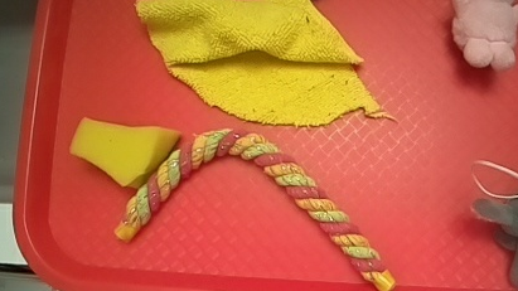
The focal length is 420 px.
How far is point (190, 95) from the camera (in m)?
0.299
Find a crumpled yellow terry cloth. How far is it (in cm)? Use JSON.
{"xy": [246, 54], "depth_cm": 28.9}
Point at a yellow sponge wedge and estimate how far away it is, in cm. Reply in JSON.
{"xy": [120, 151], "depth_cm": 27.8}
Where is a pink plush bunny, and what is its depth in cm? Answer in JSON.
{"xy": [488, 3], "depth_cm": 25.8}
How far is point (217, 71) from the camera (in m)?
0.291
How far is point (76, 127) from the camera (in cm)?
30.7
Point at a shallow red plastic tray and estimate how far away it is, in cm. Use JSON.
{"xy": [430, 266], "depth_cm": 27.9}
